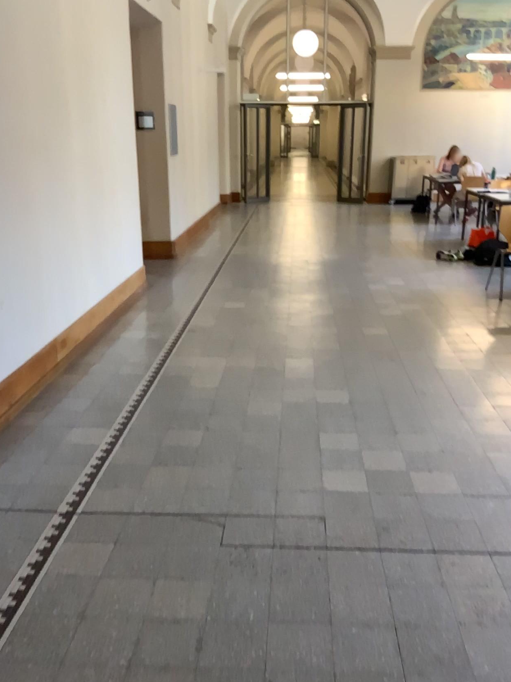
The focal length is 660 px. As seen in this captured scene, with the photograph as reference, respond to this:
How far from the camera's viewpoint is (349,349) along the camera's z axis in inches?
187

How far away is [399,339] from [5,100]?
3.05m

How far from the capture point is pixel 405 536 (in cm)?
255

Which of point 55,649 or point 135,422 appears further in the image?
point 135,422

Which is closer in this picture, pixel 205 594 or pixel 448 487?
pixel 205 594

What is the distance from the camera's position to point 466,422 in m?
3.56

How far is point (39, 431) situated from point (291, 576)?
5.66ft

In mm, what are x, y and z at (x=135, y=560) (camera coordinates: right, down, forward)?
(-437, 799, 2408)

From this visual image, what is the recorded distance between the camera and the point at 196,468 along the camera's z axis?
10.1 ft

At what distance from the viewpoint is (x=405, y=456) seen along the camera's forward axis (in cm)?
318

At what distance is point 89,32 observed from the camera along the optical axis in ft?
16.4

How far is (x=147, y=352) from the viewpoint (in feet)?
15.2

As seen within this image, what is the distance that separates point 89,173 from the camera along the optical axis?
4.99 metres

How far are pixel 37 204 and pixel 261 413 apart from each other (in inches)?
71.5

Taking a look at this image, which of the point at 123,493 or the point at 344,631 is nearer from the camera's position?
the point at 344,631

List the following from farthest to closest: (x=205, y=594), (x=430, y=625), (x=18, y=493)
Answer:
(x=18, y=493), (x=205, y=594), (x=430, y=625)

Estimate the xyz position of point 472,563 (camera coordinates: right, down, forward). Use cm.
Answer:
(79, 81, 238)

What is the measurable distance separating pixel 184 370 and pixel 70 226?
1.28 metres

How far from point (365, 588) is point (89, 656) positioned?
0.92 metres

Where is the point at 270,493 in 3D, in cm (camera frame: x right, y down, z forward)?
(6, 66, 287)

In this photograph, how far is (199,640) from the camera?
6.65ft

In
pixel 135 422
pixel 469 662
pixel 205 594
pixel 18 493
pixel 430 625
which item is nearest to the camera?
pixel 469 662

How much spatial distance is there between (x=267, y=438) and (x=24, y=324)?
155cm
